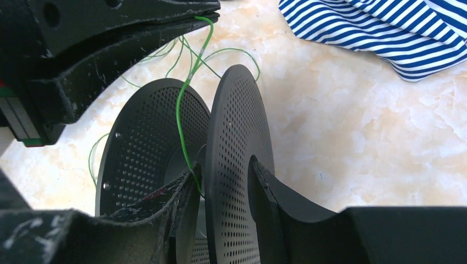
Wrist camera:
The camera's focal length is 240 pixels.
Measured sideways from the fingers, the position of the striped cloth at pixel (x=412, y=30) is 7.2 in right.
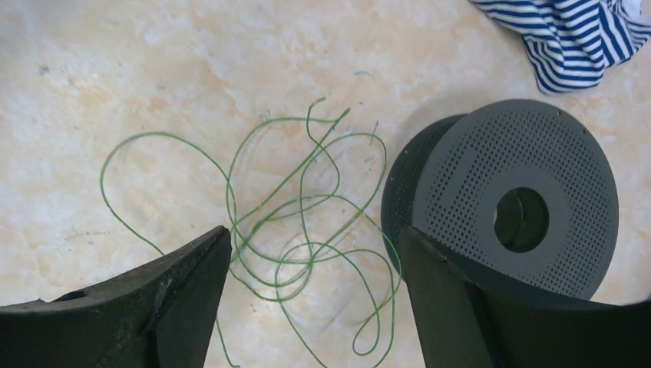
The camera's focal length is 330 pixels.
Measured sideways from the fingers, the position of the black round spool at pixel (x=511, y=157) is 6.1 in right.
